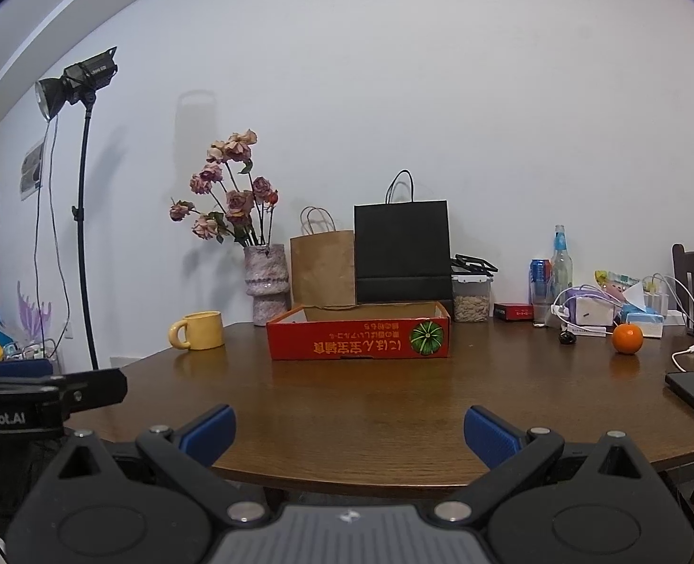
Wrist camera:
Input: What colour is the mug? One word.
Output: Yellow
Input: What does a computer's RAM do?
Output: Temporarily holds data in use
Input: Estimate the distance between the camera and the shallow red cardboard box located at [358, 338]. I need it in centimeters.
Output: 60.4
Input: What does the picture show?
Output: A robot gripper faces a brown table holding a mug, a vase of flowers, bags, a shallow box and assorted items against a white wall.
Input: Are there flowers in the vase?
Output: Yes, there are.
